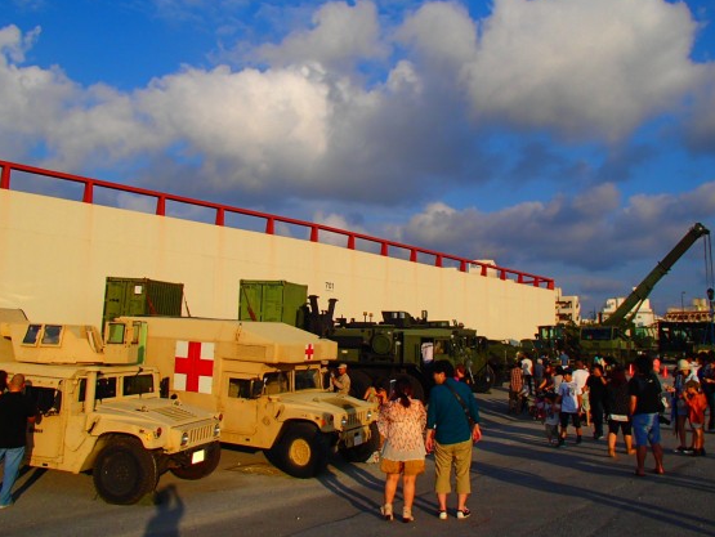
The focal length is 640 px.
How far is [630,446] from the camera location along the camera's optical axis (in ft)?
36.8

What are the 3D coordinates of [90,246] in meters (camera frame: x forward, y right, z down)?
(18.16, -7.47, -0.61)

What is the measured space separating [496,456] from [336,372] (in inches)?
186

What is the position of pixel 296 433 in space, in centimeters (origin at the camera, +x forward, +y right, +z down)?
(949, -89, 243)

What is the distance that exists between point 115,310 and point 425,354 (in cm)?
846

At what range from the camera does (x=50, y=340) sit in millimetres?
8927

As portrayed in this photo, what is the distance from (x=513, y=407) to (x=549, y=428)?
5.56 m

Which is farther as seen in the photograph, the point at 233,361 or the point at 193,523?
the point at 233,361

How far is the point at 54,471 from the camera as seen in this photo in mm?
9574

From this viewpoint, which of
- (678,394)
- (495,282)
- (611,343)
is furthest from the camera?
(495,282)

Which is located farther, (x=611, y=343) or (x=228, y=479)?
(x=611, y=343)

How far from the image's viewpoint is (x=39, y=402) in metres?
8.02

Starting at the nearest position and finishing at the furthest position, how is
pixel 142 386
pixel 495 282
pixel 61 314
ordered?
pixel 142 386, pixel 61 314, pixel 495 282

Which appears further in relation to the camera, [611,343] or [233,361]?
[611,343]

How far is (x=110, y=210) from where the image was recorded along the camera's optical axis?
1872 cm

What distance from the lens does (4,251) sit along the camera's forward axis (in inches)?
643

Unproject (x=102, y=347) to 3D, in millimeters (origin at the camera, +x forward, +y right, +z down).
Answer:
(9021, -3546, 1093)

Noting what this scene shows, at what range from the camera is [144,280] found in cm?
1674

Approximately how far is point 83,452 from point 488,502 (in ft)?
16.2

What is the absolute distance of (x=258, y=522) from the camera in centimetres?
695

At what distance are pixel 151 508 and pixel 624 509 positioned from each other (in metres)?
5.44

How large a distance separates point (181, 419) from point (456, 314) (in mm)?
27131

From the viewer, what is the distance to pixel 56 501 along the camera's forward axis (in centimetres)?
803
